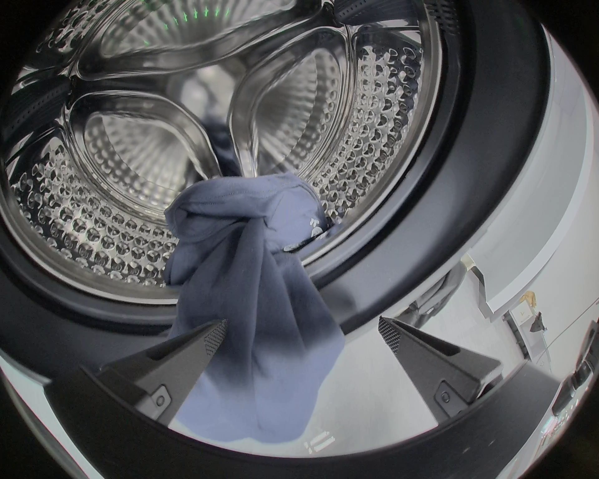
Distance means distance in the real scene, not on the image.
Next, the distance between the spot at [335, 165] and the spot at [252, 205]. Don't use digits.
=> twenty-one centimetres
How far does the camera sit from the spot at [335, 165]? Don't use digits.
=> thirty centimetres
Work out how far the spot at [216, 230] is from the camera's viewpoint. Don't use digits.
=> seventeen centimetres
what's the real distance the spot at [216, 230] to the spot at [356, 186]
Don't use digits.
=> twenty-two centimetres
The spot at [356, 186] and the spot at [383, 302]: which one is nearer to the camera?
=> the spot at [383, 302]
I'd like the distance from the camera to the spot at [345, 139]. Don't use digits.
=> twenty-eight centimetres
